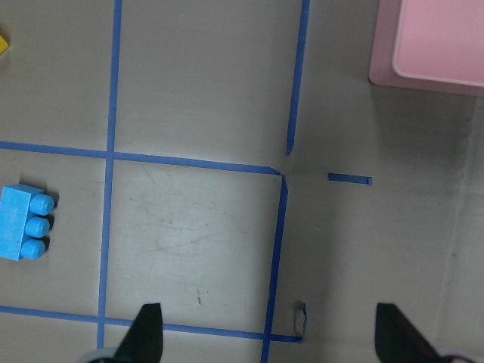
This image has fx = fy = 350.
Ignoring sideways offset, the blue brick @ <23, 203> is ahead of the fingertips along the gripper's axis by 0.29 meters.
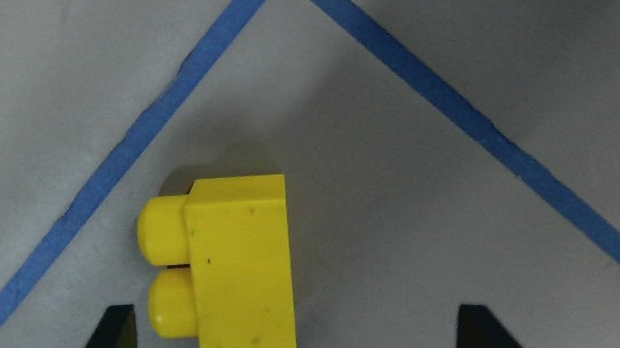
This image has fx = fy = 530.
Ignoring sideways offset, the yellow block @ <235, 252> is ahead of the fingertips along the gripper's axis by 0.03 meters.
